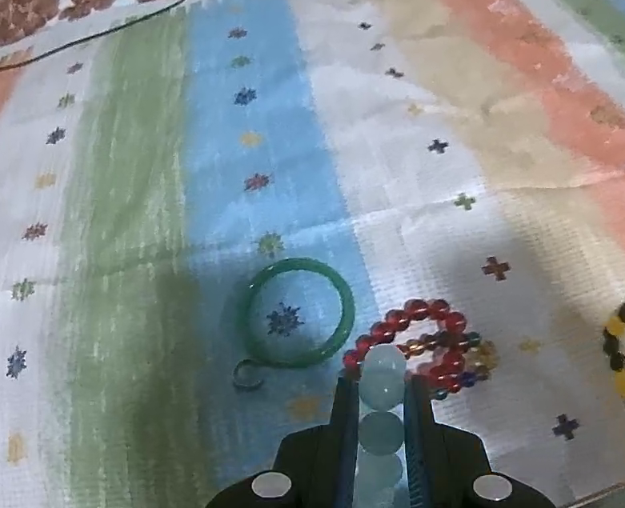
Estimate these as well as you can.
Guess how far point (530, 27) is from the lens.
Answer: 0.510 meters
Guess how far point (550, 473) is from the lens.
Answer: 0.233 meters
Guess how far point (563, 214) is from the lens.
Answer: 0.335 meters
Guess how far point (424, 502) is from the lens.
Answer: 0.075 meters
Guess how far point (495, 377) is from the lens.
Answer: 0.270 meters
